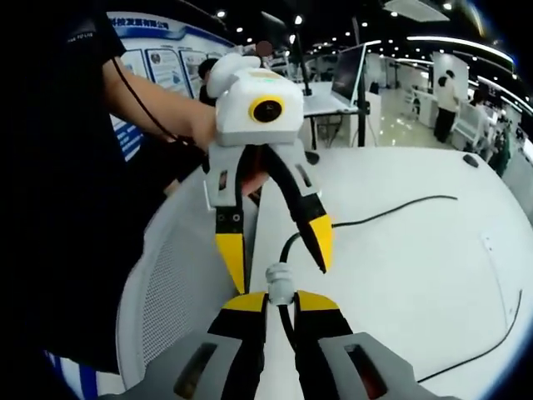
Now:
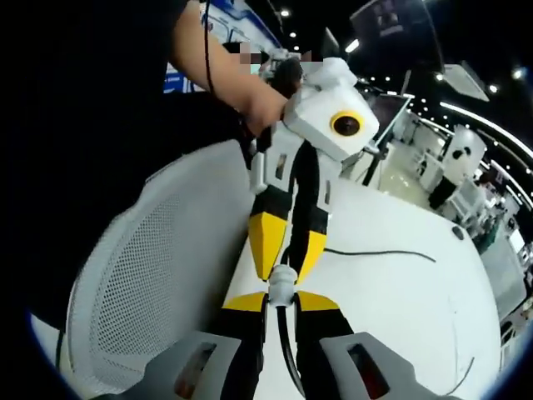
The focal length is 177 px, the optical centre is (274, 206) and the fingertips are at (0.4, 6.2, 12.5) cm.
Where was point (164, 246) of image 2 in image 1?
[181, 276]
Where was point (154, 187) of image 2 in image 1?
[154, 234]
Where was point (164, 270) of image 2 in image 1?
[188, 295]
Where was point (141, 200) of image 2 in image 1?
[146, 249]
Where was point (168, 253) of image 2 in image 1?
[187, 279]
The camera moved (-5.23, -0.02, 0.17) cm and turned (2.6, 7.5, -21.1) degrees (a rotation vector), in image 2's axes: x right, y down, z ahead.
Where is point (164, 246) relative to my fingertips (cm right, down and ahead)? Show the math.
Match in image 1: (181, 276)
Lens distortion: too large to triangulate
Depth by eye ≈ 19.6 cm
Right of the camera ≈ -14.5 cm
Down from the camera ≈ 5.2 cm
From the fingertips = (right, down, depth) - fingertips = (-14.5, 5.2, 19.6) - (0.4, 6.2, 12.5) = (-14.9, -1.0, 7.1) cm
Between the fingers? no
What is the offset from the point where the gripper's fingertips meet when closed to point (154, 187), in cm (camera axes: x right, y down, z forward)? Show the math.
Match in image 1: (154, 234)
Lens distortion: too large to triangulate
Depth by eye ≈ 19.2 cm
Right of the camera ≈ -15.7 cm
Down from the camera ≈ -2.5 cm
From the fingertips = (right, down, depth) - fingertips = (-15.7, -2.5, 19.2) - (0.4, 6.2, 12.5) = (-16.1, -8.7, 6.7) cm
Between the fingers? no
